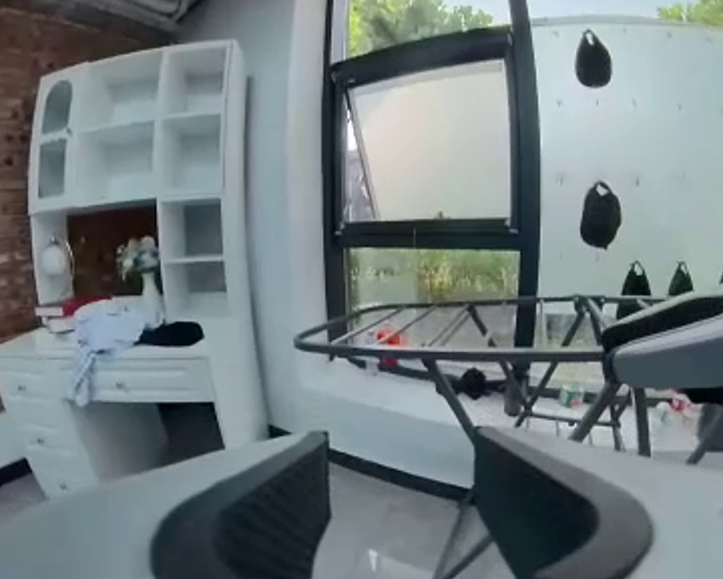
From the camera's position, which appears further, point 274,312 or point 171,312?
point 274,312

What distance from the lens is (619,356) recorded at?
0.148m

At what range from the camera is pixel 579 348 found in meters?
0.392

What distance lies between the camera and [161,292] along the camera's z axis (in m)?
1.246

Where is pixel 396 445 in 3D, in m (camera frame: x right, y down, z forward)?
(0.136, 0.651, 1.179)

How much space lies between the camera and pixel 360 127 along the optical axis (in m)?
1.497

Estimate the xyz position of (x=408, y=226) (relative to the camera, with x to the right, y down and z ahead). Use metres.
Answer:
(0.205, -0.279, 1.300)

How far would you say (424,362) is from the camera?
1.773 ft

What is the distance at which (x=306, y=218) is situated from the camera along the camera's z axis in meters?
1.373

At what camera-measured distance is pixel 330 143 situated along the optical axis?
141.5 cm

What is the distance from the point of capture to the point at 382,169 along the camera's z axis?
4.893ft

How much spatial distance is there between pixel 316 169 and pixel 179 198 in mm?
624

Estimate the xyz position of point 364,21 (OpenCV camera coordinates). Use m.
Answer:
(-0.021, -1.444, 1.315)

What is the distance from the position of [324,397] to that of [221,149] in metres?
1.118

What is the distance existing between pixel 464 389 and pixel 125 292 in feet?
5.461

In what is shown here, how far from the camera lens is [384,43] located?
1287 millimetres

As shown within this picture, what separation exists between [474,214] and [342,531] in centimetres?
143.0

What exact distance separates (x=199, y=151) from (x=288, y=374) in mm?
1131

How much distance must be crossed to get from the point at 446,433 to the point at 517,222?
852mm

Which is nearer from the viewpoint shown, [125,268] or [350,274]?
[125,268]

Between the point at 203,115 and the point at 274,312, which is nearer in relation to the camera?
the point at 203,115
